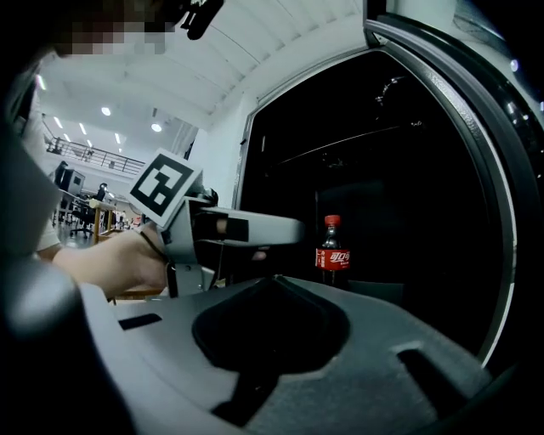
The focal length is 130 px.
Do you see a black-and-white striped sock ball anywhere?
no
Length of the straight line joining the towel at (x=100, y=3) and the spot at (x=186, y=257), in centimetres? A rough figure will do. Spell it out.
no towel visible
Is a bottle visible?
yes
Estimate how far from the lens the spot at (x=300, y=228) is. (in centimetres) A rough figure will do. Spell it out.
fourteen centimetres
